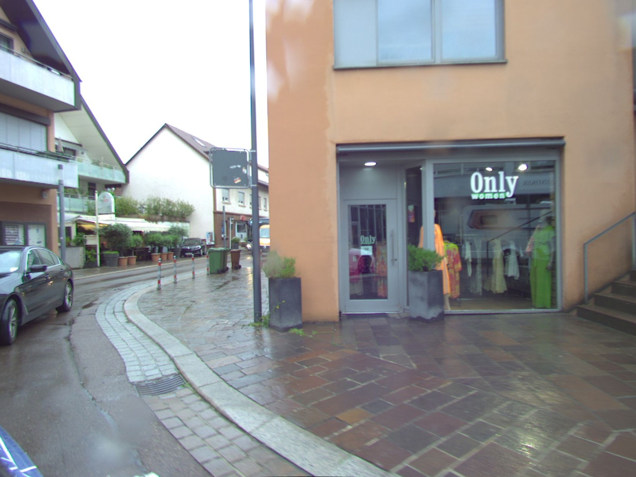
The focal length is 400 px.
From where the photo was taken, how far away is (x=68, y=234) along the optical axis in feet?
85.6

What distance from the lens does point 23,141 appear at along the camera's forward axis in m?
16.8

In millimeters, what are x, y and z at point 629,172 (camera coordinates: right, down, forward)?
(5022, -1036, 6498)

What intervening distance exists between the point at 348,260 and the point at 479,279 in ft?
10.2

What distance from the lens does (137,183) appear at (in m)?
35.2

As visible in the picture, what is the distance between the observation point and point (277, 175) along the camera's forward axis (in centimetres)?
659

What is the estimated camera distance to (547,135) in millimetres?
6557

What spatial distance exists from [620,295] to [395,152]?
13.2ft

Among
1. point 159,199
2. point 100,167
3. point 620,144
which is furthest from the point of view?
point 159,199

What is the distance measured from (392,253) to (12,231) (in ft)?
54.4

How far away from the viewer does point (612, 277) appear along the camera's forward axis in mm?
6492

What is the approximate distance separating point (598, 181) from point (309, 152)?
473 centimetres

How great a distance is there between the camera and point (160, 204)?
99.5 ft

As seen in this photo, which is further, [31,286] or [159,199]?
[159,199]

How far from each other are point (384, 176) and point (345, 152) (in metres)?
1.01

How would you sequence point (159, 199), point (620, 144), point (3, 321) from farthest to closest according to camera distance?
point (159, 199), point (620, 144), point (3, 321)

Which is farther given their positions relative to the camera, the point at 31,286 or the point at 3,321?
the point at 31,286

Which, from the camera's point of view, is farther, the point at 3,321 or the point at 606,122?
the point at 606,122

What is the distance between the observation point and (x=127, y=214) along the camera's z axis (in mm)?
28295

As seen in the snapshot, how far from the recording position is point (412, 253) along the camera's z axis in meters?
6.54

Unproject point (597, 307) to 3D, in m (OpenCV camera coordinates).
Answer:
(4.40, 1.06, 6.33)

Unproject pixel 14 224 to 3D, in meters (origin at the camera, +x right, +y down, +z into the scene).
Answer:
(-12.45, -0.54, 16.01)

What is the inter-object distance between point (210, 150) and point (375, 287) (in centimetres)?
456
